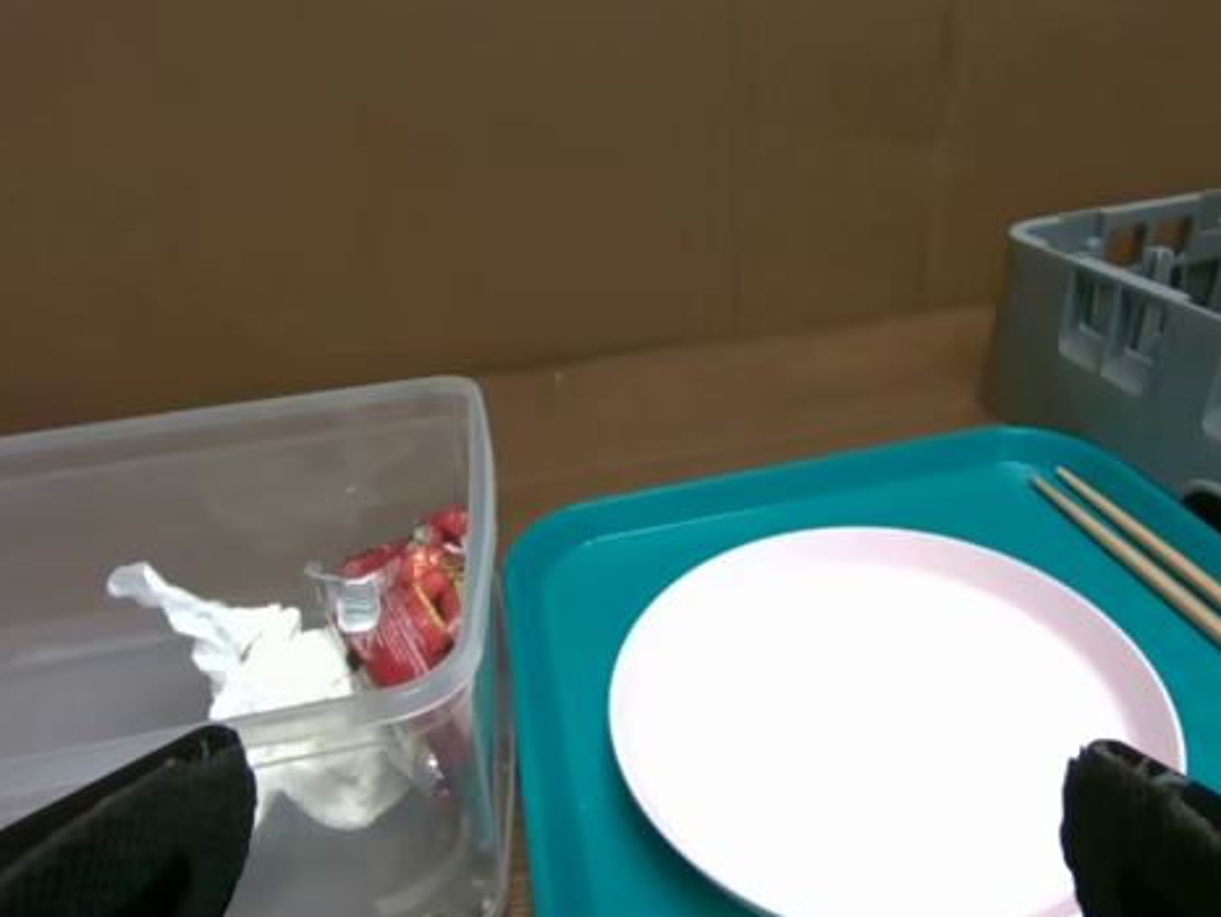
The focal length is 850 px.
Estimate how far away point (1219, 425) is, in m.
0.361
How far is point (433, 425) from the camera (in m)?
0.339
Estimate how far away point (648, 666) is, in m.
0.311
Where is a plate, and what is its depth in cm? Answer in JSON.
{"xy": [865, 690], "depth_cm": 30.9}
